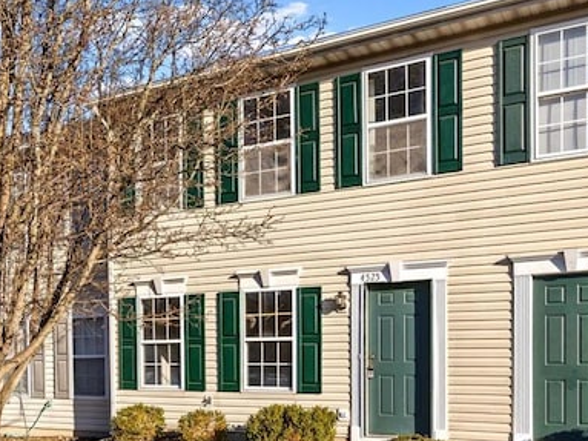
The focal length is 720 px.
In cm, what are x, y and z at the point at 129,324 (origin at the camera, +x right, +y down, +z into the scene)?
(-248, 157, 1085)

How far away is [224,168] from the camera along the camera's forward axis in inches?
389

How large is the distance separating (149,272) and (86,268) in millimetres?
4233

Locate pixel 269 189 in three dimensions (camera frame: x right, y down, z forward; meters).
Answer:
(-0.34, -0.42, 9.87)

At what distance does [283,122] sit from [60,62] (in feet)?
13.0

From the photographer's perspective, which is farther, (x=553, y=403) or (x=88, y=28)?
(x=553, y=403)

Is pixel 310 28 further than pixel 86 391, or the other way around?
pixel 86 391

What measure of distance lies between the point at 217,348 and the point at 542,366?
433 centimetres

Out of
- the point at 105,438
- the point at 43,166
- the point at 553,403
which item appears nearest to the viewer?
the point at 43,166

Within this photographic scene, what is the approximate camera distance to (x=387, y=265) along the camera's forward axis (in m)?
8.88

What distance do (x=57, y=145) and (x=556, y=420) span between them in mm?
5813

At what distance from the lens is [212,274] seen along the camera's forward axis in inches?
403

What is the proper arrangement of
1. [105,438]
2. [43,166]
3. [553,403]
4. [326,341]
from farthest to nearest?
1. [105,438]
2. [326,341]
3. [553,403]
4. [43,166]

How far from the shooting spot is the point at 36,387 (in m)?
12.2

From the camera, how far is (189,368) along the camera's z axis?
33.6ft

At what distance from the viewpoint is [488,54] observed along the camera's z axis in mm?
8394

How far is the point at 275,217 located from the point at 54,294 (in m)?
3.67

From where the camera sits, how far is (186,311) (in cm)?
1035

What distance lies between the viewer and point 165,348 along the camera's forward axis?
34.8 ft

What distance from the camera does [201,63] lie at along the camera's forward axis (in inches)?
286

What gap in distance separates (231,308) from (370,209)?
2.44m

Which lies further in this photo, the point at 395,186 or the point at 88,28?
the point at 395,186

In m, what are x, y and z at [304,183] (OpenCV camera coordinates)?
(0.14, -0.48, 9.54)
